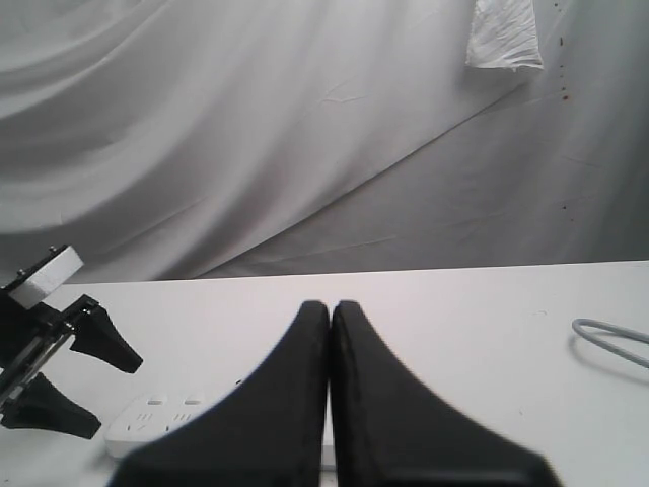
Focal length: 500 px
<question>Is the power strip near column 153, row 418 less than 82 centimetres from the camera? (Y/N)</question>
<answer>Y</answer>
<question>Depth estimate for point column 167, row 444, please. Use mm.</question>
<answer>About 58 millimetres.</answer>
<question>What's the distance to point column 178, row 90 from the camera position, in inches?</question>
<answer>It's 48.4 inches away.</answer>
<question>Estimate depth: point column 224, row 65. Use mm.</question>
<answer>1180 millimetres from the camera.</answer>
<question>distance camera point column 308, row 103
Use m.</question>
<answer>Around 1.171 metres.</answer>
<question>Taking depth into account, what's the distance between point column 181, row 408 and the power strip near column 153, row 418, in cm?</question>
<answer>Roughly 2.6 centimetres.</answer>
